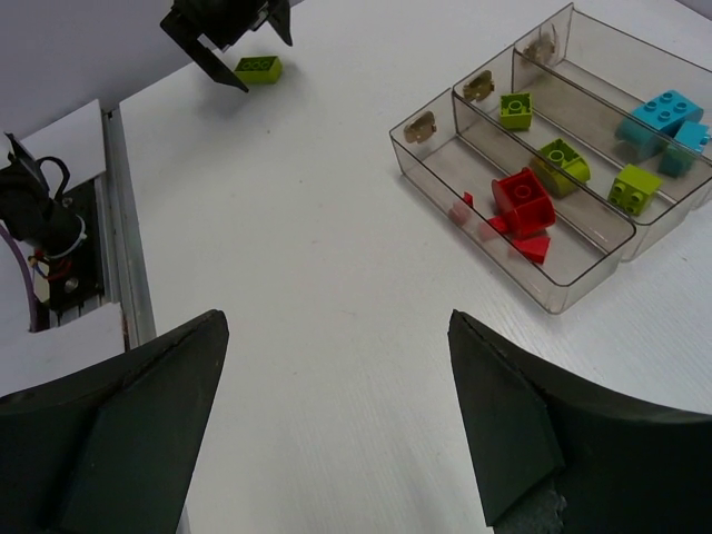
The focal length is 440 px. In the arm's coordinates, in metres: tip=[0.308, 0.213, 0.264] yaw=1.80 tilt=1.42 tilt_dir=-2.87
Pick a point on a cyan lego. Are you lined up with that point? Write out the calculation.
Cyan lego: pixel (665, 111)
Where the gripper would land if lowered vertically: (422, 441)
Error right in the image ≈ 0.241 m
Error up in the image ≈ 0.260 m
Image right, in the arm's axes = (cos(yaw), sin(yaw)) = (cos(1.80), sin(1.80)) = (-0.227, 0.974)
Image up, in the arm's axes = (-sin(yaw), cos(yaw)) = (-0.974, -0.227)
Move = error right × image right + error up × image up = 0.241 × (-0.227, 0.974) + 0.260 × (-0.974, -0.227) = (-0.308, 0.176) m
New position = tip + move = (0.308, 0.213) + (-0.308, 0.176) = (0.000, 0.389) m
Length of the move = √((-0.308)² + 0.176²) = 0.355 m
Lined up (within 0.02 m)? 0.355 ≥ 0.02, so no
